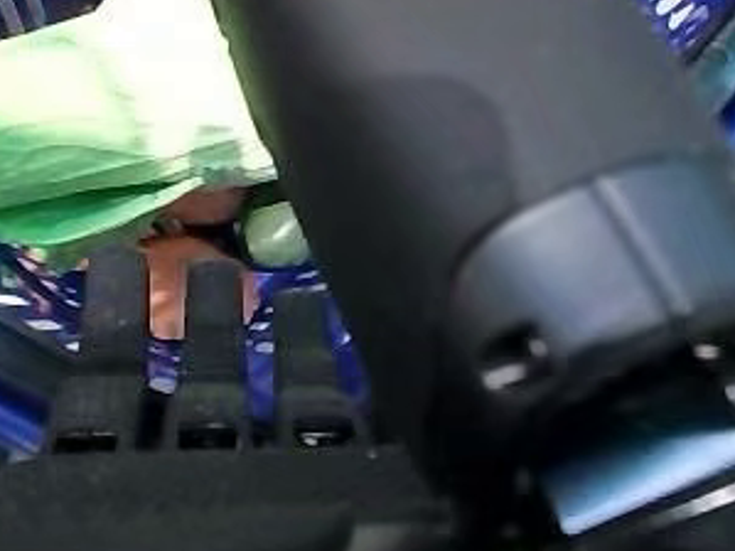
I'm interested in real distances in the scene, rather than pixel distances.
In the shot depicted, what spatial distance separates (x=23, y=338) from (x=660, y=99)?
0.584ft

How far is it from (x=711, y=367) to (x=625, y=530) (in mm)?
14

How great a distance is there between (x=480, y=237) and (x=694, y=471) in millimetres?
24

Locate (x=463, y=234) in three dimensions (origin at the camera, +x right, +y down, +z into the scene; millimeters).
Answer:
(7, -3, 59)

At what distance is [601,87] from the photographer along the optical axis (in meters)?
0.062

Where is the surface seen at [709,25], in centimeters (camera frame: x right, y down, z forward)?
(12.2, -9.0, 28.1)

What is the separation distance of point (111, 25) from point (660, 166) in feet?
1.080

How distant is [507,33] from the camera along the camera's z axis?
64 mm

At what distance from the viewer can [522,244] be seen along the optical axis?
57 mm

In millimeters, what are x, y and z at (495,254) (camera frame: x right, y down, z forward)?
(10, -2, 58)

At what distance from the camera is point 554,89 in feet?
0.202

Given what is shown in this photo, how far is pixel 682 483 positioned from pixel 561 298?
0.057 ft

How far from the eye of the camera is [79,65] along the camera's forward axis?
12.94 inches

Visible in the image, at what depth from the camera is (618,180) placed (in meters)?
0.058

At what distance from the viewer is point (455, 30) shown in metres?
0.065

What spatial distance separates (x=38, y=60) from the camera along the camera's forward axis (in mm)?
323

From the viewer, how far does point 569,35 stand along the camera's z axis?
6.4cm
